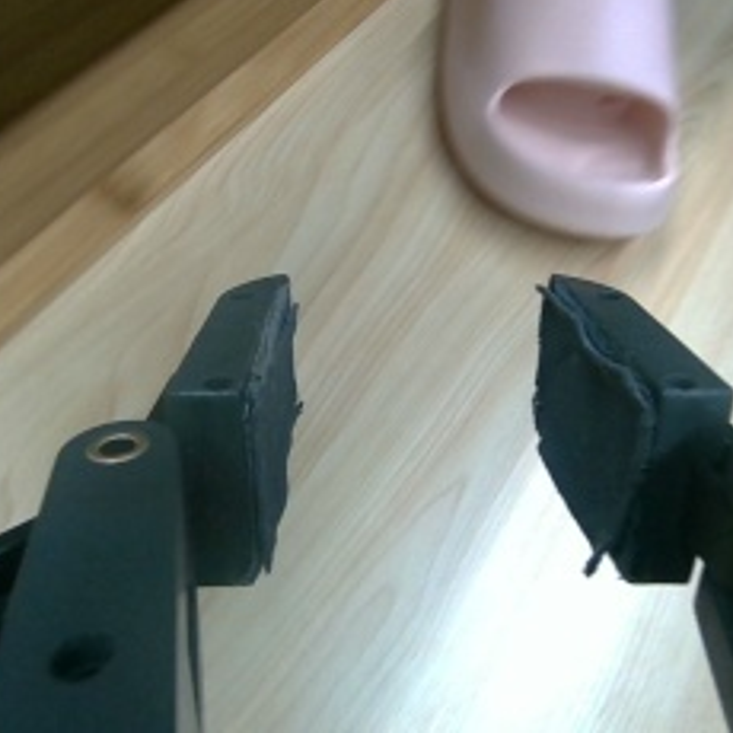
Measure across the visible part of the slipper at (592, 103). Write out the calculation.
Real size: about 10.5 cm
Endpoints: (441, 103), (674, 103)
Apparent size = 674 - 441 = 233 px
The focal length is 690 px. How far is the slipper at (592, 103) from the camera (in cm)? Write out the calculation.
Distance = focal length * real size / apparent size = 690 * 10.5 / 233 = 31.1 cm
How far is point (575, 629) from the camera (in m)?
0.247
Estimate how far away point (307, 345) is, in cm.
28.3
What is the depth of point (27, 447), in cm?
24.7
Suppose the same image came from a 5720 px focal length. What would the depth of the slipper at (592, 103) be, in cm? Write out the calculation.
Distance = focal length * real size / apparent size = 5720 * 10.5 / 233 = 257.8 cm
